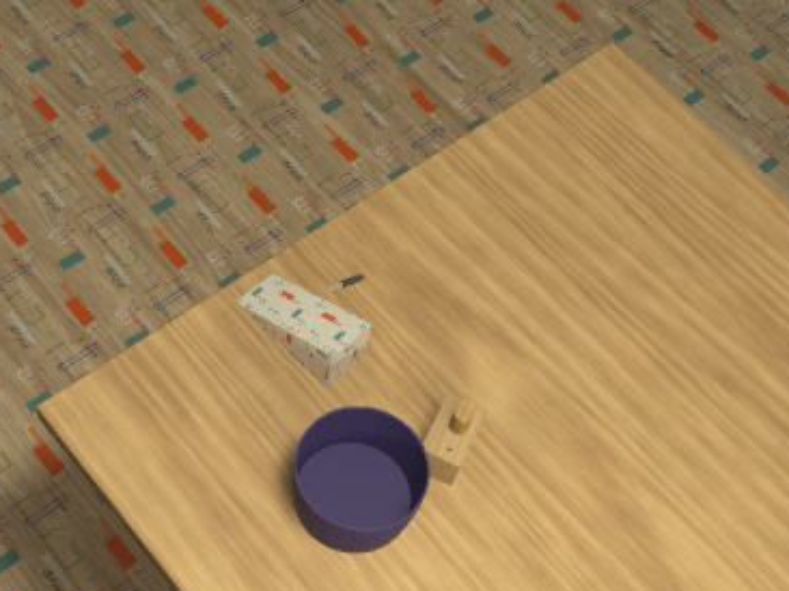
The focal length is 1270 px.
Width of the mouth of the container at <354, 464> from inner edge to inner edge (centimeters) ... 12 centimetres
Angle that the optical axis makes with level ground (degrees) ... 57°
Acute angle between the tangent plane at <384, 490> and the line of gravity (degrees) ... 90°
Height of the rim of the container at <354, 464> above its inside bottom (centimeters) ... 6 centimetres
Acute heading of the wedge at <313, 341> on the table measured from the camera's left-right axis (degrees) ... 44°
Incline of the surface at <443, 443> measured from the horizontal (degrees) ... 3°
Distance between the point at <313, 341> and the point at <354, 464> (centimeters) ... 12 centimetres
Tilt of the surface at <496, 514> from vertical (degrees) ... 90°
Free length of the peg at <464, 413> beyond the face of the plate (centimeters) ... 3 centimetres
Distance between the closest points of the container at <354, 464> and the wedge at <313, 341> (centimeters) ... 6 centimetres
